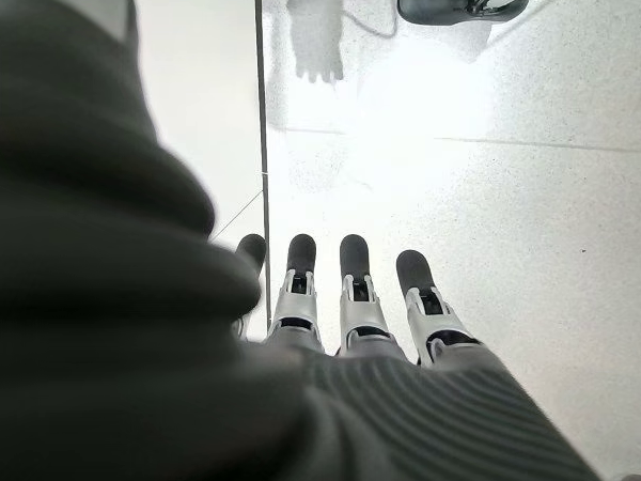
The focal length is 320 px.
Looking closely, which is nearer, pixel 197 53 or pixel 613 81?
pixel 197 53

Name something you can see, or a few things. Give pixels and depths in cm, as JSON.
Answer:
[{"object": "floor", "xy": [514, 172], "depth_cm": 60.1}]

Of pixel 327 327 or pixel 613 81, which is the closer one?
pixel 613 81

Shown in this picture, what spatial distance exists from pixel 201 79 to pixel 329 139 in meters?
0.30

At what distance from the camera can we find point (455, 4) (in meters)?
0.48

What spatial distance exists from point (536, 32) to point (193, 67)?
51.9 centimetres

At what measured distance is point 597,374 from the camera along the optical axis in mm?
730

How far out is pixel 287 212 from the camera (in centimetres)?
68.0

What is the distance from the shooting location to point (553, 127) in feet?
1.84

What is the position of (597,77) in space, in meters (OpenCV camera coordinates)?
(0.432, -0.255, 0.519)

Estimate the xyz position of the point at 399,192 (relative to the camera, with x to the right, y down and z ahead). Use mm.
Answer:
(156, -95, 647)

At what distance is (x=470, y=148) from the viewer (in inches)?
23.51

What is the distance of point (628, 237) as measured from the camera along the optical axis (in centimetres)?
60.8

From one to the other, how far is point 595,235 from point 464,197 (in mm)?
241

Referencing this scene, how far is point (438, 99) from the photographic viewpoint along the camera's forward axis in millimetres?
574

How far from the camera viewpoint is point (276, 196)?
26.28 inches

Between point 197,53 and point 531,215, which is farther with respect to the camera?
point 531,215

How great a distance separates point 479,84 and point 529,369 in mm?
622
